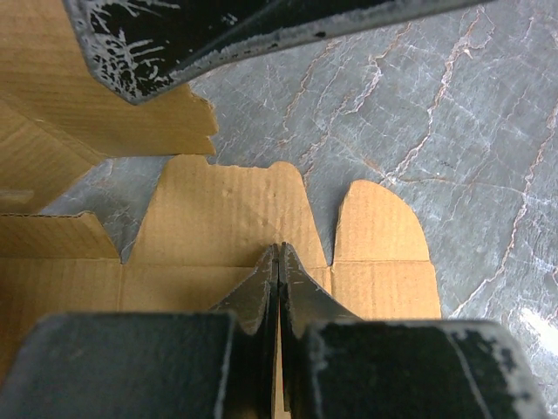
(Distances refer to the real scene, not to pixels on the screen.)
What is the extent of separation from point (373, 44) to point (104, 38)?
6.74 inches

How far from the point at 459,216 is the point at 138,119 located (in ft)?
0.517

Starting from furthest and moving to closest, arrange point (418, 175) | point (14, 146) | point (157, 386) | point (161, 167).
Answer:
point (418, 175) > point (161, 167) > point (14, 146) > point (157, 386)

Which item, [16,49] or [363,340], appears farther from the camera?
[16,49]

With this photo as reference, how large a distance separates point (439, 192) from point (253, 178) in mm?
98

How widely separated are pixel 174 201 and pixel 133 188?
19 millimetres

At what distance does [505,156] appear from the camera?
19.2 cm

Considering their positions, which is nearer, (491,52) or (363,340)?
(363,340)

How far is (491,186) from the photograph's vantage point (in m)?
0.186

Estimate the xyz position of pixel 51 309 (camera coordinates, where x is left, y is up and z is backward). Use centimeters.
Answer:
(9.2, -3.9, -13.4)

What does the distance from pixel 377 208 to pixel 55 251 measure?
5.57 inches

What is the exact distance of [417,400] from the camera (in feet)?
0.095

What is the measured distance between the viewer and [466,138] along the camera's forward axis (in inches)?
7.51

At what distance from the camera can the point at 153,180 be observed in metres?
0.154

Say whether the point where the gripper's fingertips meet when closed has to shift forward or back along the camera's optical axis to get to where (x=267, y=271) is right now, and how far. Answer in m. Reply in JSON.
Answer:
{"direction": "back", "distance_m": 0.038}

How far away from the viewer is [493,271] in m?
0.173

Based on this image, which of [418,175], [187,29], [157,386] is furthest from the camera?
[418,175]

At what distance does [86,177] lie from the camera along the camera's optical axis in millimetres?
149

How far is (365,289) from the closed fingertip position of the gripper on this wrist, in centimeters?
4.4

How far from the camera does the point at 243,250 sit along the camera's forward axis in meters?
0.152

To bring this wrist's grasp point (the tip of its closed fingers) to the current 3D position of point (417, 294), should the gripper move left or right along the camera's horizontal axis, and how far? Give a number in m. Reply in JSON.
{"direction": "right", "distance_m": 0.065}

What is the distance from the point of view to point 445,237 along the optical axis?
0.173 metres

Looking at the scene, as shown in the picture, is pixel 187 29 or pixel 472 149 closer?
pixel 187 29

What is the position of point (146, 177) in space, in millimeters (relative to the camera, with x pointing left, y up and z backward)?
(62, 15, -154)

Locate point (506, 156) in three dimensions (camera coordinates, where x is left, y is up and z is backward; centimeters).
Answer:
(-12.6, 3.0, -19.3)

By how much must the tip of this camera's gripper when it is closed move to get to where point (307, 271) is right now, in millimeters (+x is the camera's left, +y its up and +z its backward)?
(-13, -8, -6)

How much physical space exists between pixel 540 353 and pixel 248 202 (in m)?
0.161
